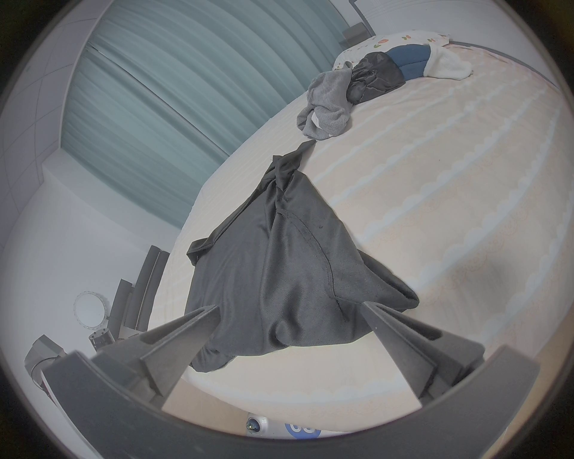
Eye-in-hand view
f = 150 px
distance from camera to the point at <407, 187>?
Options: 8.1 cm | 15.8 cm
15.8 cm
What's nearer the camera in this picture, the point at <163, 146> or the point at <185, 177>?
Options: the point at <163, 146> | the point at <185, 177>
the point at <163, 146>
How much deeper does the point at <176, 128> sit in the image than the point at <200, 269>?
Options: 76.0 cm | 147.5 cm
76.0 cm
